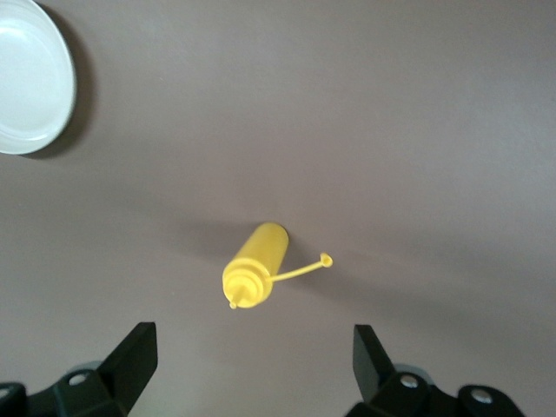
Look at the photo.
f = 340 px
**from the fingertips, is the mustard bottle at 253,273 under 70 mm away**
No.

